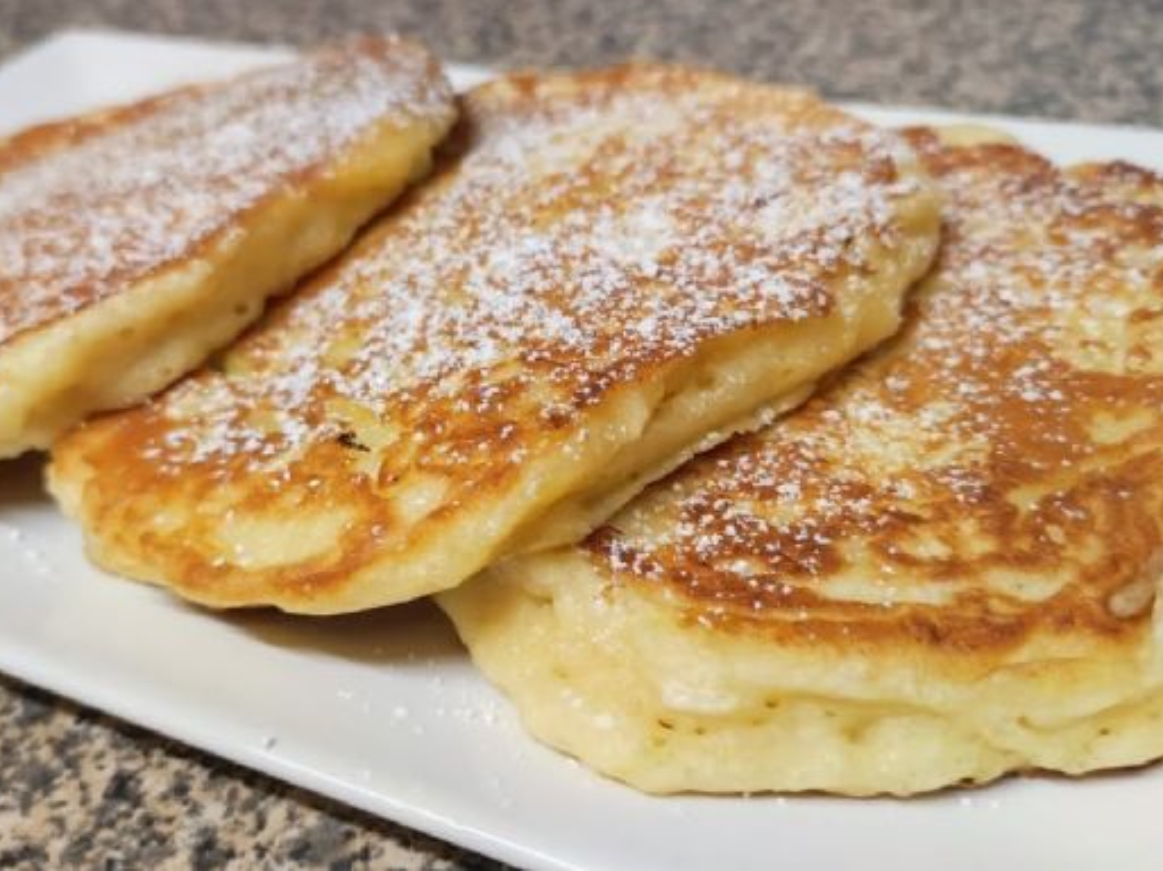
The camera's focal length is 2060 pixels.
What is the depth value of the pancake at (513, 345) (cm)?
About 25.5cm
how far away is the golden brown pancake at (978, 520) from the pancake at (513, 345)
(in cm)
About 6.1cm
